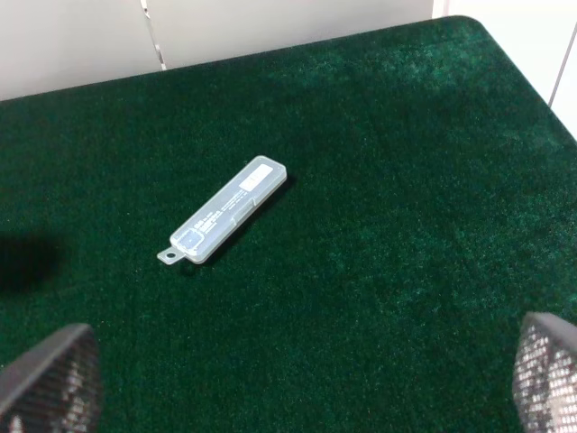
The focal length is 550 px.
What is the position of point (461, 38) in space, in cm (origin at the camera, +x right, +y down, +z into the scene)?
(20.0, -20.9, 64.9)

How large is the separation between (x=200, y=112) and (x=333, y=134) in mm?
149

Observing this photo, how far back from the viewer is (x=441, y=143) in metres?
0.539

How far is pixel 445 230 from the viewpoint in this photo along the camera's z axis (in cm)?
46.9

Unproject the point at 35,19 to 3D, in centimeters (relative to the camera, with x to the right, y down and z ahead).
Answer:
(-30.1, -23.3, 65.4)

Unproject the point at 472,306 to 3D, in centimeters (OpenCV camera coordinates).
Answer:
(13.9, 6.8, 42.1)

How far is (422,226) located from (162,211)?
234 mm

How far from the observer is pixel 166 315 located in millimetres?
436

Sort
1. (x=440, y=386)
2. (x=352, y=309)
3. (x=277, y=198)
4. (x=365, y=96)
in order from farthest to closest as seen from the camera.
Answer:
(x=365, y=96) > (x=277, y=198) > (x=352, y=309) > (x=440, y=386)

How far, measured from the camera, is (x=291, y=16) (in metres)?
0.707

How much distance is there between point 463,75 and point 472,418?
0.380 m

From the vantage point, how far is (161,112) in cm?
60.2

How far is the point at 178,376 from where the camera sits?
1.319 feet

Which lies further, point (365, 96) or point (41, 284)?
point (365, 96)

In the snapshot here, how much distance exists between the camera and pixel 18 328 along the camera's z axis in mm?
439

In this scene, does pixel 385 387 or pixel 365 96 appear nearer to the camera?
pixel 385 387

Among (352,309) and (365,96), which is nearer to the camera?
(352,309)

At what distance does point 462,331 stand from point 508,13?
390 mm

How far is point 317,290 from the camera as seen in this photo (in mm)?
439

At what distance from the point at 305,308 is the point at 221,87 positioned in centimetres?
30.5

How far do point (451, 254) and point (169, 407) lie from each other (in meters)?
0.249

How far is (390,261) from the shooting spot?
45.3 cm

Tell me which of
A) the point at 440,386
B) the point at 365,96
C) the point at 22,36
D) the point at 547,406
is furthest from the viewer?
the point at 22,36
